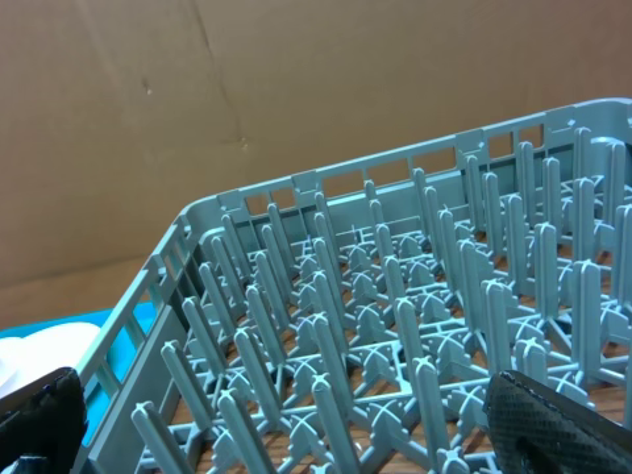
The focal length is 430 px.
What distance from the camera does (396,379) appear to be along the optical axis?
12.16 inches

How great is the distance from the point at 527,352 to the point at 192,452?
0.231 meters

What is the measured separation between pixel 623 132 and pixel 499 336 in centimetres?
30.0

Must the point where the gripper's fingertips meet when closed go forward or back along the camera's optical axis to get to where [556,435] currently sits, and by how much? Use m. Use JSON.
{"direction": "back", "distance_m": 0.019}

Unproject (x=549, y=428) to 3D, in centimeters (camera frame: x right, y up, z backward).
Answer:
(4.0, -3.3, -7.7)

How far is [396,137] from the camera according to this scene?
0.577 meters

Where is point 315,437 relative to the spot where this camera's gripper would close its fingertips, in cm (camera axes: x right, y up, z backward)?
(0.6, -9.0, -17.1)

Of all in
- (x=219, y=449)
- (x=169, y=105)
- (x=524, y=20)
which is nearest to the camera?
(x=219, y=449)

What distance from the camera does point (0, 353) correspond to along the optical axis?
456 mm

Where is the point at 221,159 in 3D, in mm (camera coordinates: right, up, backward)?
(-135, 110, -602)

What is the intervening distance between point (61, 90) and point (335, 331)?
52.1 centimetres

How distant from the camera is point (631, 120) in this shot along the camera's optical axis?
1.399 ft

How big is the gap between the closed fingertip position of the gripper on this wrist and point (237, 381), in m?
0.268

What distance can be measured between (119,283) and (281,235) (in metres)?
0.287

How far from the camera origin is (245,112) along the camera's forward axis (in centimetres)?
57.1

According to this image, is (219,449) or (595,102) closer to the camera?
(219,449)

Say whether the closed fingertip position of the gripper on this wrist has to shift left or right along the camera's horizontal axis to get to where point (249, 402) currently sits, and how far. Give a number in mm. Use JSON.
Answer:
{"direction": "left", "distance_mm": 45}

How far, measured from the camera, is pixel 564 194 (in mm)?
460

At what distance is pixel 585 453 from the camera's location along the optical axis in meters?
0.069

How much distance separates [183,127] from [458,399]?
1.603 feet

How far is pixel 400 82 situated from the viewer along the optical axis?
1.790ft

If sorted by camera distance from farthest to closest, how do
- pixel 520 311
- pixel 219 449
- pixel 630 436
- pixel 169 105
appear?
pixel 169 105 → pixel 520 311 → pixel 219 449 → pixel 630 436

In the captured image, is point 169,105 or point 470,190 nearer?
point 470,190

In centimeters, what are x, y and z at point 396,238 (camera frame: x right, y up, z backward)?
(9.1, -0.2, -49.4)

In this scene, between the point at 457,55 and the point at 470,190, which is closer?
the point at 470,190

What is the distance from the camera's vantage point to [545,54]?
524 mm

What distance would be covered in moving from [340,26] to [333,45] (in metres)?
0.022
